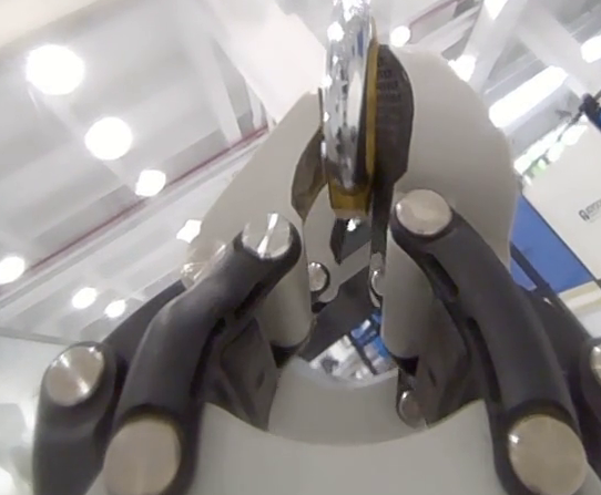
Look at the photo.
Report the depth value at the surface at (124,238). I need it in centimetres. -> 643.3 centimetres
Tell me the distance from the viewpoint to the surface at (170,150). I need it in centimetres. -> 587.3 centimetres
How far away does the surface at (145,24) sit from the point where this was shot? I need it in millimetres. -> 4349 millimetres
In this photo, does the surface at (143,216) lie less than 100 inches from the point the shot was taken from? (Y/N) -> N
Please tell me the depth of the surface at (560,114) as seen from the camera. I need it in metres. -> 5.765 metres
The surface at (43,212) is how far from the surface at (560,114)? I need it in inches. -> 222.5 inches
